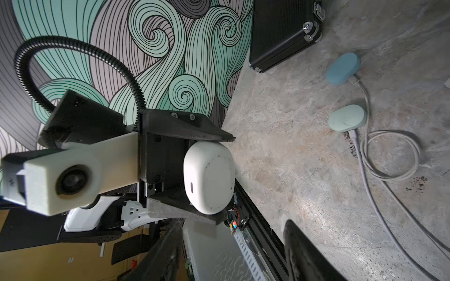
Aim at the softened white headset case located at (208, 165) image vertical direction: up
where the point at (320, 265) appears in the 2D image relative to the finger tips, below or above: below
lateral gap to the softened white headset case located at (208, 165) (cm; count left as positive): +1.6
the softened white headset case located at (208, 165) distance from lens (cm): 11.9
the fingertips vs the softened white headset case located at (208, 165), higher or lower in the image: lower
